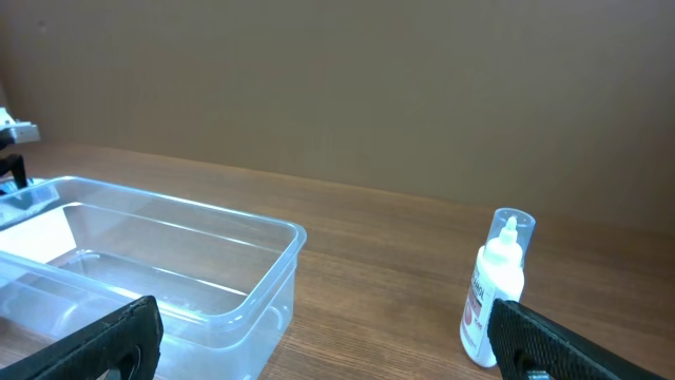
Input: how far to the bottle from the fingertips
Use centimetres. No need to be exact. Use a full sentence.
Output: Right now, the bottle is 22 cm from the gripper tips.
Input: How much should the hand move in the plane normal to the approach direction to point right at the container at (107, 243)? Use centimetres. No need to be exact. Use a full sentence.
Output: To line the gripper up with the container at (107, 243) in its own frame, it should move 27 cm left and 16 cm down.
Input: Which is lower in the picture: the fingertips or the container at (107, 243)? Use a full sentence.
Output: The fingertips are lower in the picture.
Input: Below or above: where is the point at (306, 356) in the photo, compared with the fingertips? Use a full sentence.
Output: The point at (306, 356) appears below the fingertips in the photo.
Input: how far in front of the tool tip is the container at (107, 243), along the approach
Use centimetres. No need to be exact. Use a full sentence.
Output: Moving straight along its axis, the tool tip reaches the level of the container at (107, 243) after 27 cm.
